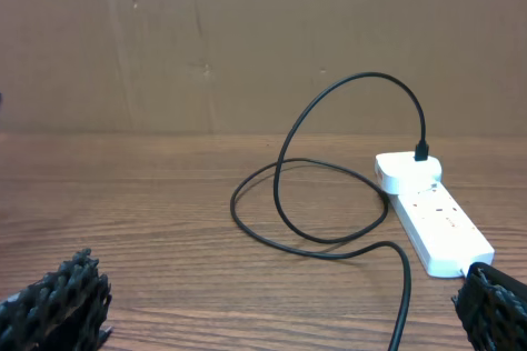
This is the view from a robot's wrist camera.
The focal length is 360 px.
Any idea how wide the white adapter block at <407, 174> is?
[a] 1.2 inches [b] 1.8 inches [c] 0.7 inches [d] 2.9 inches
[b]
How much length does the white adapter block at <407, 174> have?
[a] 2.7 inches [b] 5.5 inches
[a]
